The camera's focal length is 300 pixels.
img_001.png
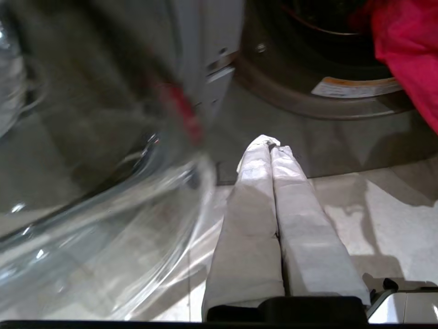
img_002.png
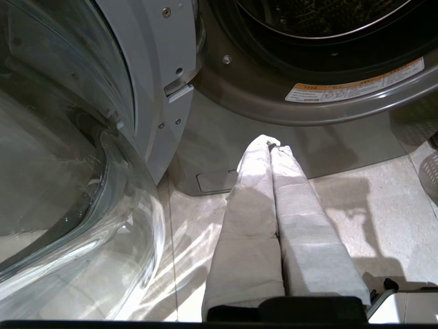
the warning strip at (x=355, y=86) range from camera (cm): 49.4
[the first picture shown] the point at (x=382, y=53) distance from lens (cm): 47.0
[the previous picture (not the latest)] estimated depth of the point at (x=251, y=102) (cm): 46.6
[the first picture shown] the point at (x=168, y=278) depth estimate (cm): 68.4
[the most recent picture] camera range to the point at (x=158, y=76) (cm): 27.6
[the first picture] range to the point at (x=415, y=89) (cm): 45.1
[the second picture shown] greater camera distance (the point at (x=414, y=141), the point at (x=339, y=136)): point at (x=414, y=141)
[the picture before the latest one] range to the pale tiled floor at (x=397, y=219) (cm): 74.0
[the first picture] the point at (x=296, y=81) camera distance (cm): 47.5
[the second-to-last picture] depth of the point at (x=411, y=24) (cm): 43.3
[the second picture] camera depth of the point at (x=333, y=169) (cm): 75.4
